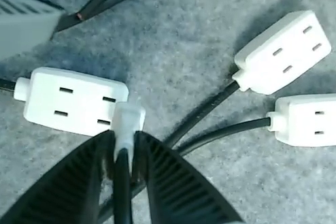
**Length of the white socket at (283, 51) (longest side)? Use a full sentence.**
The longest side of the white socket at (283, 51) is approximately 59 mm.

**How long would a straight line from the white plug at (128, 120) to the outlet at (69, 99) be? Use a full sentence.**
Taking depth into account, the white plug at (128, 120) and the outlet at (69, 99) are 40 mm apart.

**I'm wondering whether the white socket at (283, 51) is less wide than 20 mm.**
no

